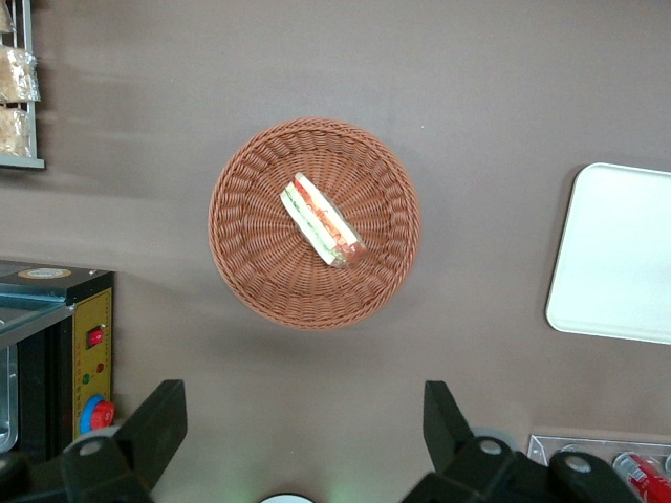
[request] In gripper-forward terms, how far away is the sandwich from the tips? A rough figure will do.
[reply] 36cm
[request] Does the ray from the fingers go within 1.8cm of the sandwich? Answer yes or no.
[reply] No
